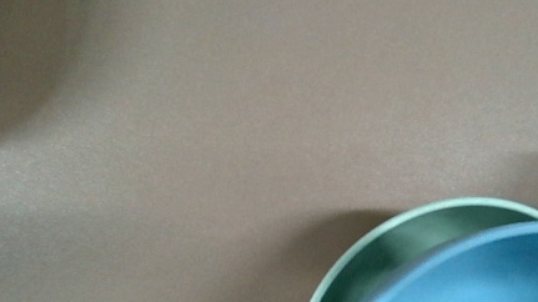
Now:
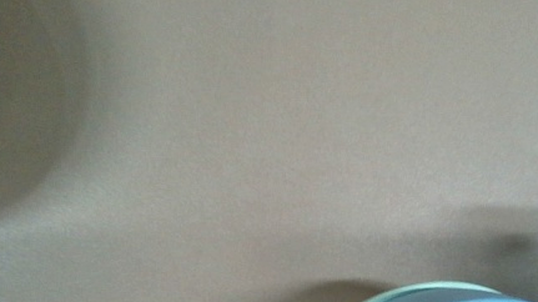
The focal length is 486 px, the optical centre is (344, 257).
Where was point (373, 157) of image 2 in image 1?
[402, 76]
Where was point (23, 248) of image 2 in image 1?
[29, 173]
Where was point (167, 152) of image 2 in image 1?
[179, 69]
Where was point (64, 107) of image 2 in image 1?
[66, 18]
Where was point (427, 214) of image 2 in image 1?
[460, 139]
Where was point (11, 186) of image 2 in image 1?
[14, 105]
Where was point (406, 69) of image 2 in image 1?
out of view
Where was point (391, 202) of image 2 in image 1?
[421, 126]
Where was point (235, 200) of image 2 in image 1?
[252, 122]
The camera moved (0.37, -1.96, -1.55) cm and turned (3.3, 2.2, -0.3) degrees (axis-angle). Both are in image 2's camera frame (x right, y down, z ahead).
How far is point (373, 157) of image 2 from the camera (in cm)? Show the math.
In image 1: (402, 76)
Lens distortion: small
Corrected for the turn = (402, 76) rotated by (-3.3, -2.2, 0.3) degrees = (383, 108)
Disparity in y = 108 − 157 = -49 px
Pixels from centre = 108 − 257 = -149 px
Depth = (focal length × move down − pixels from centre × move ahead) ÷ disparity = (486 × (-1.96) − (-149) × (-1.55)) ÷ (-49) = (-952.56 − 230.95) ÷ (-49) = -1183.51 ÷ (-49) = 24.2 cm
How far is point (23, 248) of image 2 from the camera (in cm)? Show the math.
In image 1: (29, 173)
Lens distortion: small
Corrected for the turn = (29, 173) rotated by (-3.3, -2.2, 0.3) degrees = (5, 198)
Disparity in y = 198 − 248 = -50 px
Pixels from centre = 198 − 257 = -59 px
Depth = (focal length × move down − pixels from centre × move ahead) ÷ disparity = (486 × (-1.96) − (-59) × (-1.55)) ÷ (-50) = (-952.56 − 91.45) ÷ (-50) = -1044.01 ÷ (-50) = 20.9 cm
